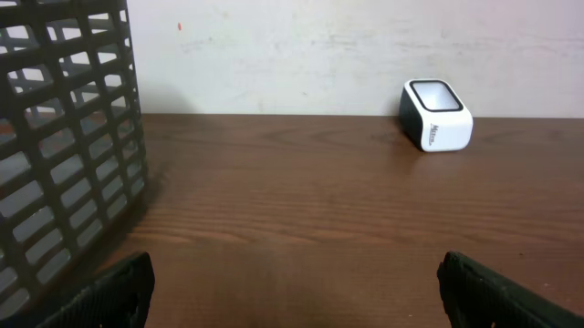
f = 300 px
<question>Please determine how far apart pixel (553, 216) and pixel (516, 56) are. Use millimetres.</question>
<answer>346</answer>
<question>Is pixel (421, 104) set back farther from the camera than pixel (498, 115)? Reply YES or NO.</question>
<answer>NO</answer>
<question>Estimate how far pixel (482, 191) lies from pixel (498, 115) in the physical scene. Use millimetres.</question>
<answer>312</answer>
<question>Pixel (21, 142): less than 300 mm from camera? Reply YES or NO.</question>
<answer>YES</answer>
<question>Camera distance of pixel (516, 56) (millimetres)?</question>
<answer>556</answer>
